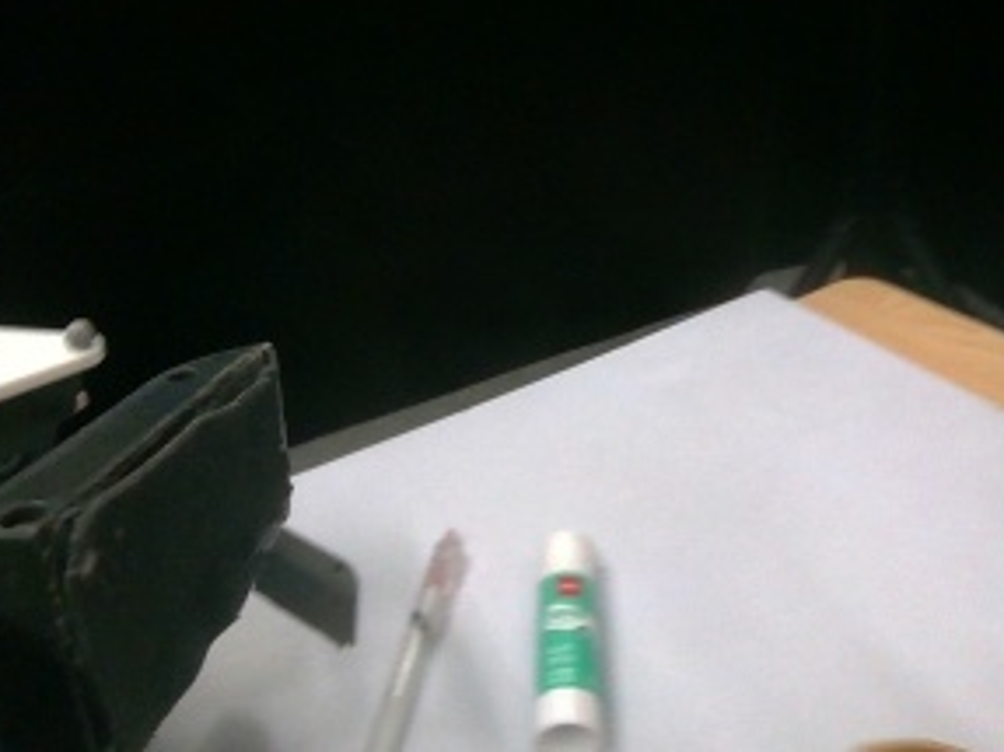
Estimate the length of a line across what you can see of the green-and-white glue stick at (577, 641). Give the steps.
Real size ≈ 2.7 cm
Edges: (536, 641), (603, 641)
Size in pixels = 603 − 536 = 67 px
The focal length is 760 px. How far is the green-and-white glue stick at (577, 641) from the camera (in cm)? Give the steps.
Depth = focal length × real size ÷ size in pixels = 760 × 2.7 ÷ 67 = 30.6 cm
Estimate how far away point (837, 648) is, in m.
0.31
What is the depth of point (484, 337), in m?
1.21
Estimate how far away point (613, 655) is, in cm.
32.0
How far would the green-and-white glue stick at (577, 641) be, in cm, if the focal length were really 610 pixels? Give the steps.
Depth = focal length × real size ÷ size in pixels = 610 × 2.7 ÷ 67 = 24.6 cm
